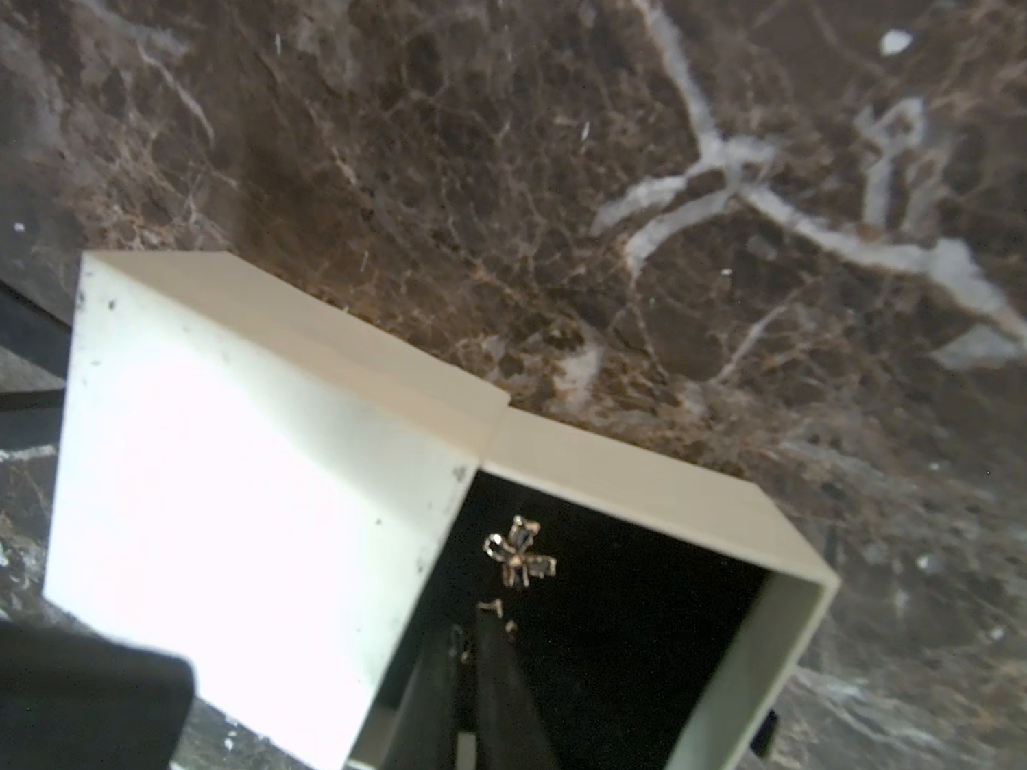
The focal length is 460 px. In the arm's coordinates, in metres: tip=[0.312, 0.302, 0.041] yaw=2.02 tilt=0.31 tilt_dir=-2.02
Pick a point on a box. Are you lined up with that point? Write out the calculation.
Box: pixel (291, 472)
Going straight down, the gripper lands at: (489, 563)
Error right in the image ≈ -0.031 m
Error up in the image ≈ 0.038 m
Image right, in the arm's axes = (cos(yaw), sin(yaw)) = (cos(2.02), sin(2.02)) = (-0.434, 0.901)
Image up, in the arm's axes = (-sin(yaw), cos(yaw)) = (-0.901, -0.434)
Move = error right × image right + error up × image up = -0.031 × (-0.434, 0.901) + 0.038 × (-0.901, -0.434) = (-0.021, -0.044) m
New position = tip + move = (0.312, 0.302) + (-0.021, -0.044) = (0.291, 0.258) m
Length of the move = √((-0.021)² + (-0.044)²) = 0.049 m
Lined up (within 0.02 m)? 0.049 ≥ 0.02, so no
